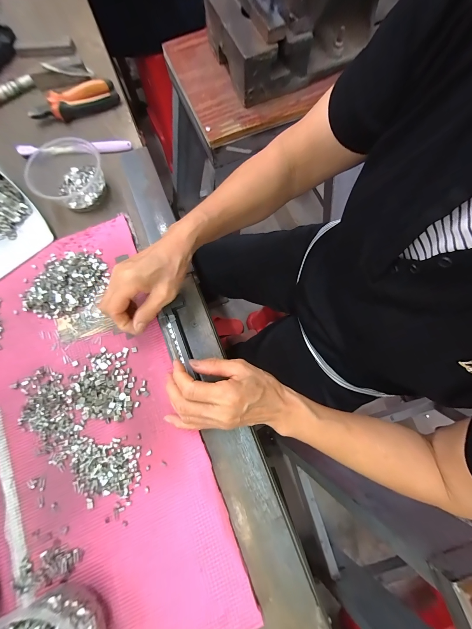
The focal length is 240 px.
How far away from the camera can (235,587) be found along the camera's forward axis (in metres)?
0.25

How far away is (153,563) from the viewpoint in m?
0.26

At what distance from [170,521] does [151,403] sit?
13.0 centimetres

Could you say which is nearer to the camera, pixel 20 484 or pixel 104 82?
pixel 20 484

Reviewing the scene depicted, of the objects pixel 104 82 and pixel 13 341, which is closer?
pixel 13 341

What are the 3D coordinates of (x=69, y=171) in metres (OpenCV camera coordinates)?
(-0.268, -0.230, 0.387)

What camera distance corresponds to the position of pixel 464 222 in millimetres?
163

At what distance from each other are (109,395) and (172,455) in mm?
108

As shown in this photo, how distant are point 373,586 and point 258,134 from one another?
1128mm

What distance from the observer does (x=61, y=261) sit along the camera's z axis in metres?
0.35

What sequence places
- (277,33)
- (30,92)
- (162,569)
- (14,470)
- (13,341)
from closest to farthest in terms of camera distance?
(162,569)
(14,470)
(13,341)
(277,33)
(30,92)

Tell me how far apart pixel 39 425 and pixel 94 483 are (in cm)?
9.9

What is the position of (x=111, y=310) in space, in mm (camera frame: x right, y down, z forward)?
(-136, -4, 263)

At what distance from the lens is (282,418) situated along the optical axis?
27.4cm

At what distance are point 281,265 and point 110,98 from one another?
428mm

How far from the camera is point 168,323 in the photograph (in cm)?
30.9

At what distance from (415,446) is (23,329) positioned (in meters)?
0.51

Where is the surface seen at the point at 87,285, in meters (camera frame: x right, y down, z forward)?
(-0.208, -0.040, 0.338)

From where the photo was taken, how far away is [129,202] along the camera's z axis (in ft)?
1.28

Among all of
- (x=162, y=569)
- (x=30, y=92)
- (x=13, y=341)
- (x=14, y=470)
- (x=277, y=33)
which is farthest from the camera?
(x=30, y=92)

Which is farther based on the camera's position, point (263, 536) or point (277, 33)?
point (277, 33)

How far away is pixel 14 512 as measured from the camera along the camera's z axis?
280 millimetres

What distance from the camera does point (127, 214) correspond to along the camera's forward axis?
38.4 cm
